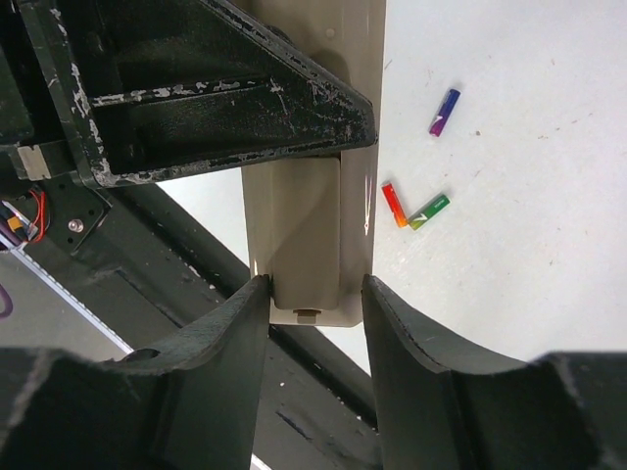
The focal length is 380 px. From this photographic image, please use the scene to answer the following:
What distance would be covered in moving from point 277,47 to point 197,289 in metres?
0.334

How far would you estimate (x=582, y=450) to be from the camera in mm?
30

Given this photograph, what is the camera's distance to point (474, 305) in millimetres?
382

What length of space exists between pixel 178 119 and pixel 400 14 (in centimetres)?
30.3

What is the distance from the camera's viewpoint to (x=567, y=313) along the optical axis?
0.375m

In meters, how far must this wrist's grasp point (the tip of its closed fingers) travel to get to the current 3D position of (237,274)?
0.267

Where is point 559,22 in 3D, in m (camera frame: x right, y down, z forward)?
(0.211, -0.188, 0.330)

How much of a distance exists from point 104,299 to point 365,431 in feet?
1.047

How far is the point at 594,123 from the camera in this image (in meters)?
0.342

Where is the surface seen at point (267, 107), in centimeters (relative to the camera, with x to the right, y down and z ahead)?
(-1.5, -3.9, 11.4)

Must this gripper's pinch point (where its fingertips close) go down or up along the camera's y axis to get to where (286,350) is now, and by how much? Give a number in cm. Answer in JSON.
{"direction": "down", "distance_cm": 10.3}

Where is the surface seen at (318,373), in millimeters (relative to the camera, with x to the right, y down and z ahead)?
(1, 147, 414)

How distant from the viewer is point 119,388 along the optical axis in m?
0.043

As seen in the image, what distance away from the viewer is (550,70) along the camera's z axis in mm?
338

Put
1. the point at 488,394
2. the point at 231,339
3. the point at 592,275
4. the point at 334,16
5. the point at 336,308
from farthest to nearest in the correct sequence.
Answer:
the point at 592,275, the point at 336,308, the point at 334,16, the point at 231,339, the point at 488,394

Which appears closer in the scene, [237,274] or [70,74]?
[70,74]

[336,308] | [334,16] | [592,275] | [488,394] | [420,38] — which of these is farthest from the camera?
[592,275]

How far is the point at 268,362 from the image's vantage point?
41.2 centimetres

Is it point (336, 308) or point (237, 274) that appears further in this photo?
point (237, 274)

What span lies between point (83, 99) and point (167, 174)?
29 mm

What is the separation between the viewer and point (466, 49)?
0.341 metres

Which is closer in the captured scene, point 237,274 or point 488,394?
point 488,394

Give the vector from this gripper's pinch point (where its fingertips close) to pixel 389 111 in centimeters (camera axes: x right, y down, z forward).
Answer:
(6.8, -13.5, 20.7)

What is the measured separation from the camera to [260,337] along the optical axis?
119mm

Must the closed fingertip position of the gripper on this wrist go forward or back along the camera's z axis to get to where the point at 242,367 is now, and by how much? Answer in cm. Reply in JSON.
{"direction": "back", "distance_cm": 5.6}

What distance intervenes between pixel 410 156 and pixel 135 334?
13.55 inches

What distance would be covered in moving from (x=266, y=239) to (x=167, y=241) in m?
0.291
